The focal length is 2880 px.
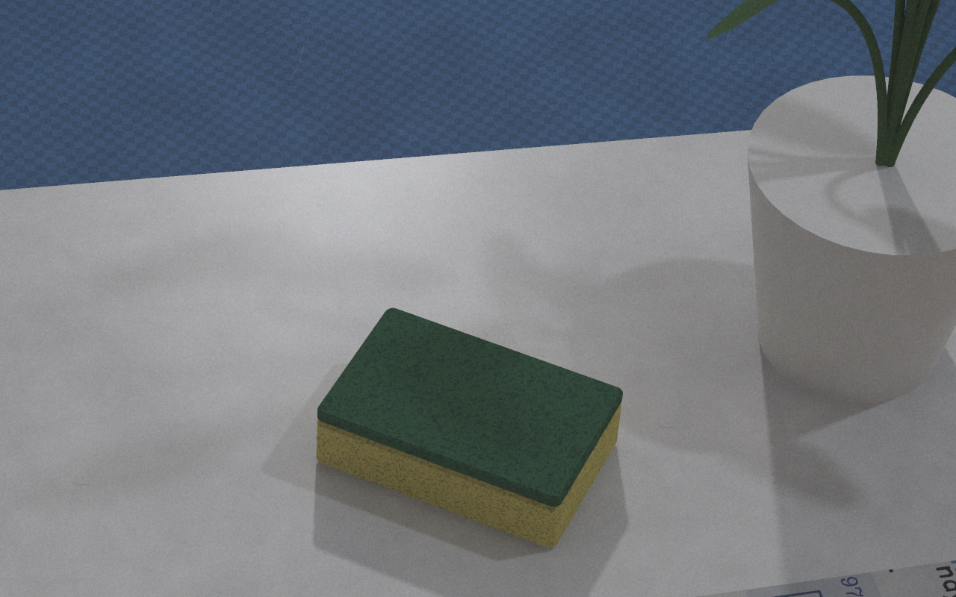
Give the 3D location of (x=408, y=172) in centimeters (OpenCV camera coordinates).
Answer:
(-3.2, -5.7, 130.1)

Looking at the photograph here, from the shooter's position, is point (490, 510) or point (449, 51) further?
point (449, 51)

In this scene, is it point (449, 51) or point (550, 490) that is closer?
point (550, 490)

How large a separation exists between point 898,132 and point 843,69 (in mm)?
1271

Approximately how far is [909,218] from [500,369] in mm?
175

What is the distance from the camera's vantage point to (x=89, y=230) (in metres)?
1.26

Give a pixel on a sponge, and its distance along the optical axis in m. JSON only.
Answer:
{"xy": [469, 426], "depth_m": 1.145}

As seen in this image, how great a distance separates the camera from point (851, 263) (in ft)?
3.74

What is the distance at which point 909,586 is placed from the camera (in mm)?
1138

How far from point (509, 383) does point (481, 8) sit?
1312mm

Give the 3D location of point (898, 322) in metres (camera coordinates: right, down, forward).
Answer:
(0.170, 0.010, 1.166)

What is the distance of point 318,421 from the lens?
3.782 feet

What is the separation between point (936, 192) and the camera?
1158mm

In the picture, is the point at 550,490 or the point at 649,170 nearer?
the point at 550,490

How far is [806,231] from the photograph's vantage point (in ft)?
3.73

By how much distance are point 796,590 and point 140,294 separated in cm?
31.1

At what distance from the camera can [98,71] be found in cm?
235.7

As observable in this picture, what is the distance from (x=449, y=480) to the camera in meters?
1.14
